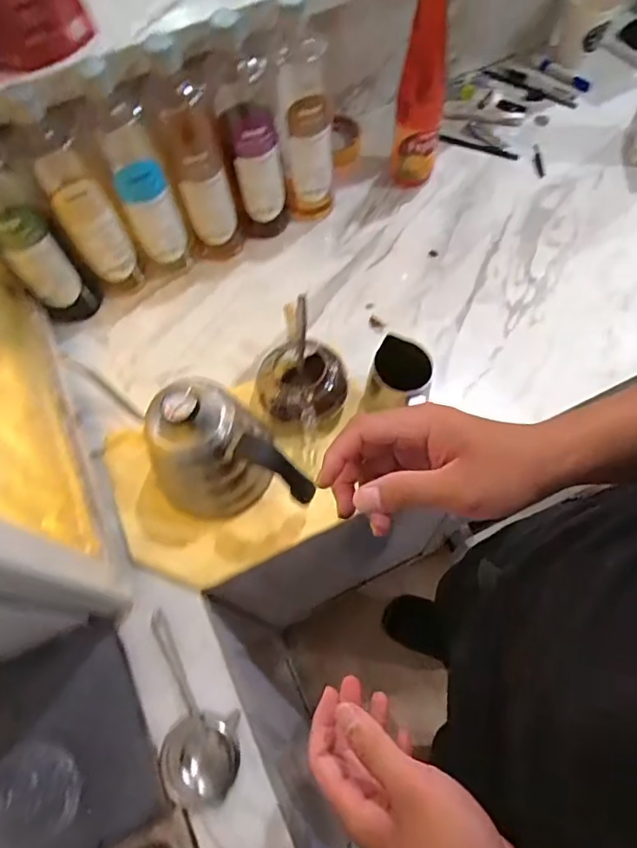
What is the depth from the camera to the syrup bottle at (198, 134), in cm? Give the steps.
Edge pixels: (157, 34), (218, 259)
Actual size parallel to the image plane ≈ 27.1 cm
Size in pixels = √((218 − 157)² + (259 − 34)²) = 233 px
Focal length ≈ 540 px
Depth = focal length × actual size / size in pixels = 540 × 27.1 / 233 = 62.8 cm
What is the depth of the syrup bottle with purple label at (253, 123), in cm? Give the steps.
Edge pixels: (228, 11), (264, 238)
Actual size parallel to the image plane ≈ 26.9 cm
Size in pixels = √((264 − 228)² + (238 − 11)²) = 230 px
Depth = focal length × actual size / size in pixels = 540 × 26.9 / 230 = 63.2 cm
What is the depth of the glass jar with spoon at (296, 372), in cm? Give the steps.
Edge pixels: (301, 294), (301, 432)
Actual size parallel to the image plane ≈ 15.2 cm
Size in pixels = 432 − 294 = 138 px
Depth = focal length × actual size / size in pixels = 540 × 15.2 / 138 = 59.5 cm
